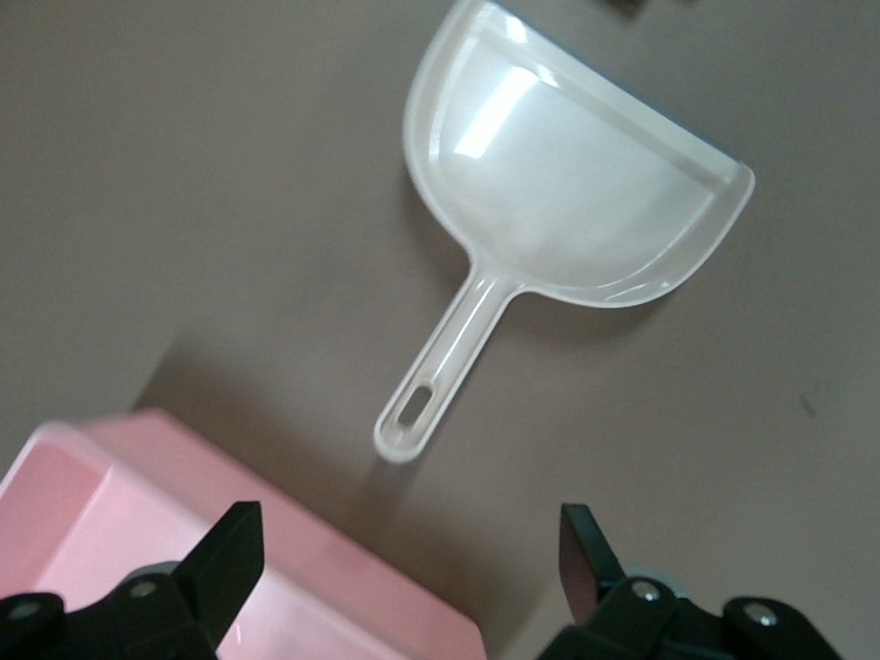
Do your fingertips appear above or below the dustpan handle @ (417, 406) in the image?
below

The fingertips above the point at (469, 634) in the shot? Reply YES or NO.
YES

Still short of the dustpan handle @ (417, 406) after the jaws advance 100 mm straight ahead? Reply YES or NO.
YES

